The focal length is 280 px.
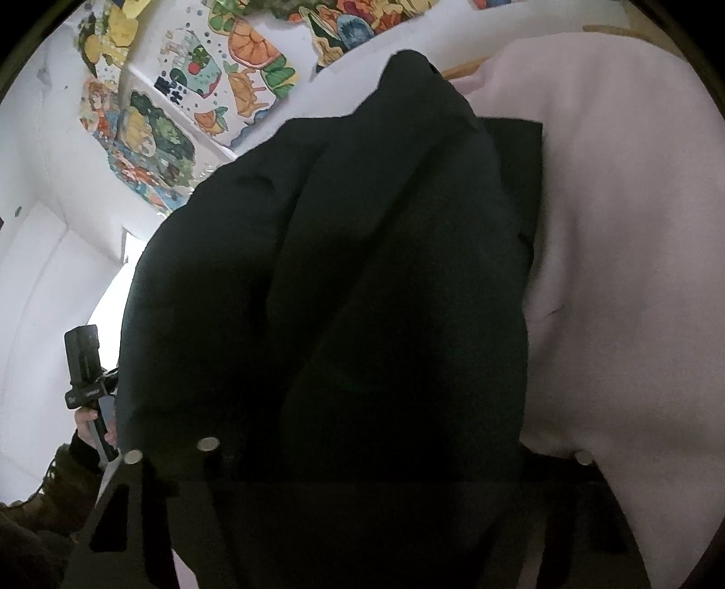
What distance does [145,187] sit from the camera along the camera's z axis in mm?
667

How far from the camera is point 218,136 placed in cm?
44.9

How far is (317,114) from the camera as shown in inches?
15.26

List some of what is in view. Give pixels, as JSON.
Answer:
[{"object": "pink sheet", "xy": [625, 272]}]

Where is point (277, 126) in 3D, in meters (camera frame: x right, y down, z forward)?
(-0.153, -0.353, 0.423)

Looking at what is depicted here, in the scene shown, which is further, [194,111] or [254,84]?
[194,111]

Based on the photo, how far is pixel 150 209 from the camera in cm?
79.4

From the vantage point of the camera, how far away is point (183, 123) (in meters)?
0.422

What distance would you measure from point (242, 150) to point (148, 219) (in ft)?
2.381

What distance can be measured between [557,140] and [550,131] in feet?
0.035

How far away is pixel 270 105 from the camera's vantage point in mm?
375

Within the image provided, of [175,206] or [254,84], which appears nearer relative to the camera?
[254,84]

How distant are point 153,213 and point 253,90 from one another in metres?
0.759

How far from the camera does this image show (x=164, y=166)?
1.836 feet

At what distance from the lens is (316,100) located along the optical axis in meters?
0.362

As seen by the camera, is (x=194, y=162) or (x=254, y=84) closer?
(x=254, y=84)

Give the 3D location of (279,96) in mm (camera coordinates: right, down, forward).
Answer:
(-136, -371, 356)

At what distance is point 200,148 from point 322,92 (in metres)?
0.351
